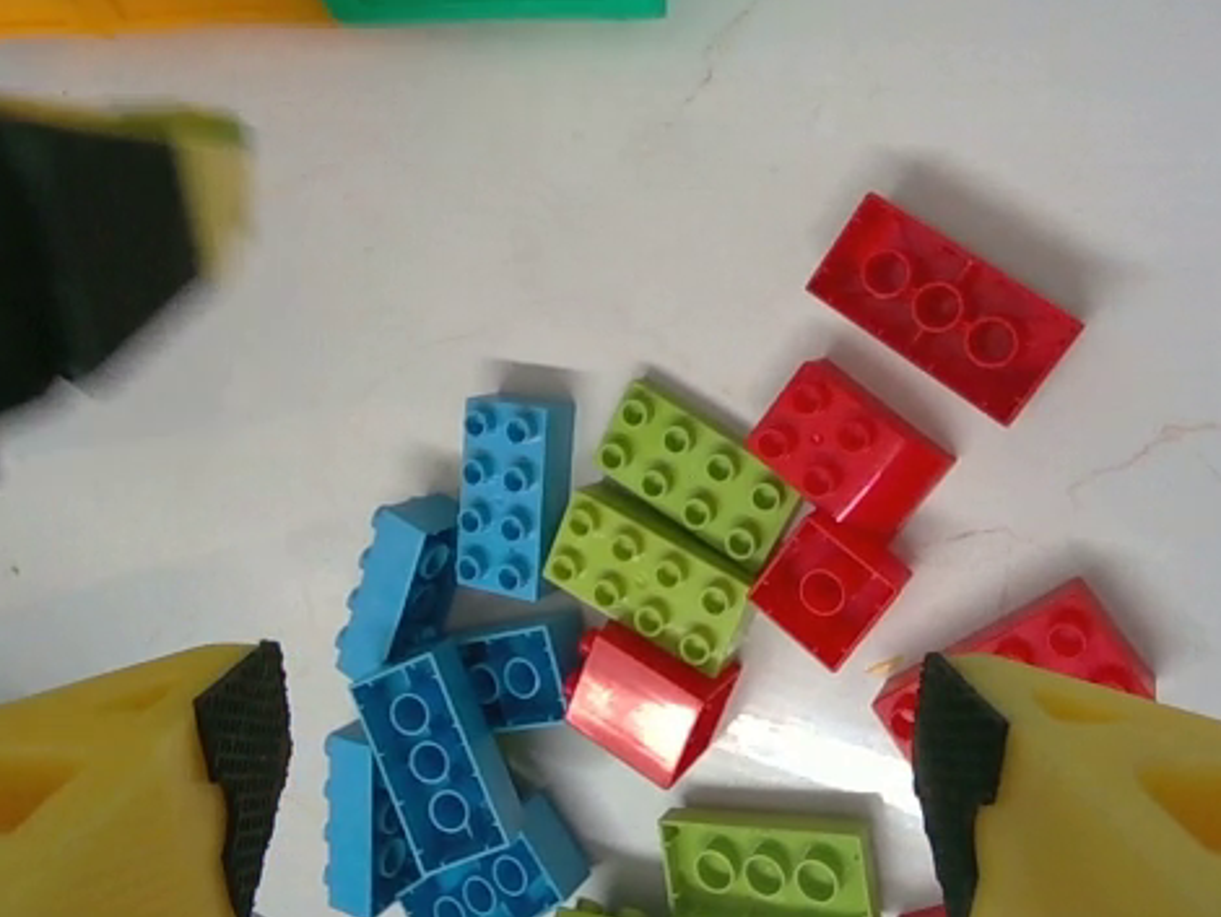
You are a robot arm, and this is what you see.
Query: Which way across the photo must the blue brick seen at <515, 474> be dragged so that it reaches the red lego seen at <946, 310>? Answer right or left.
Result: Right.
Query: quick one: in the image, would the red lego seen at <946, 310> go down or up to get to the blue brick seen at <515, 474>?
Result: Down.
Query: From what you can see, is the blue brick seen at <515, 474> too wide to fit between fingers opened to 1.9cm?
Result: Yes.
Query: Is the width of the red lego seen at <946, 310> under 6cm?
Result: Yes.
